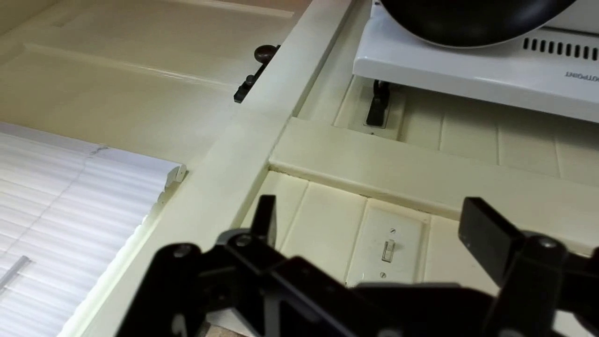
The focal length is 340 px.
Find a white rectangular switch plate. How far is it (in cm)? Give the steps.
Position in the image: (387, 242)
Edge pixels: (355, 245), (417, 261)
Apparent size = √((417 − 355)² + (261 − 245)²) = 64 px
Real size ≈ 7.4 cm
Depth = focal length × real size ÷ apparent size = 340 × 7.4 ÷ 64 = 39.3 cm
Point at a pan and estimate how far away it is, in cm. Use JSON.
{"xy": [458, 24], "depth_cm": 47.0}
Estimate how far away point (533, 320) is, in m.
0.07
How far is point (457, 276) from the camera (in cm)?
39.4
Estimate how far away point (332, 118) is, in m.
0.56
